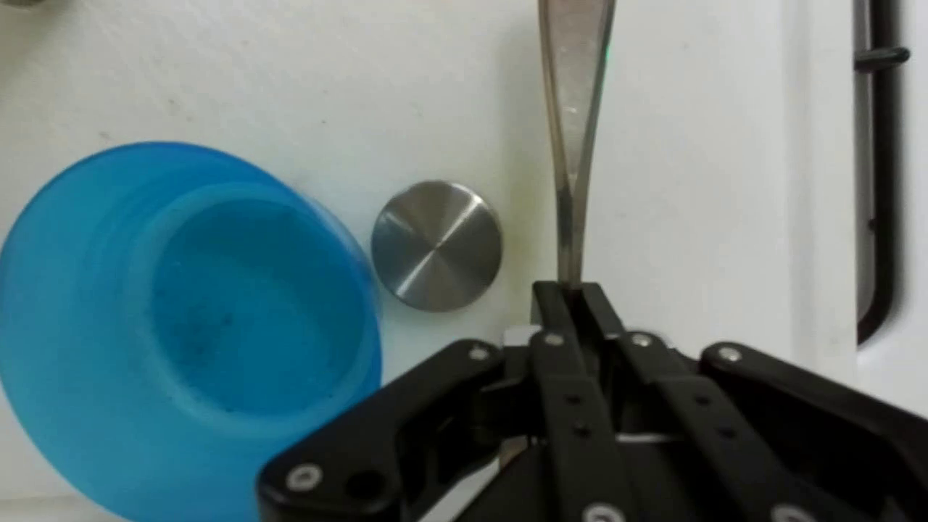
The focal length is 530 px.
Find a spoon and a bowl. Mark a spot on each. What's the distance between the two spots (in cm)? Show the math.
Spoon: at (575, 130), depth ~ 15.7 cm
Bowl: at (93, 304), depth ~ 17.8 cm
Offset in the image plane ~ 16.6 cm
Depth offset = 17.8 - 15.7 = 2.1 cm
Distance = sqrt(offset in the image plane**2 + depth offset**2) = sqrt(16.6**2 + 2.1**2) = 16.7 cm
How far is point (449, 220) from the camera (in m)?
0.178
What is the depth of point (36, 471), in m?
0.224
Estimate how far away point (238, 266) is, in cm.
19.7
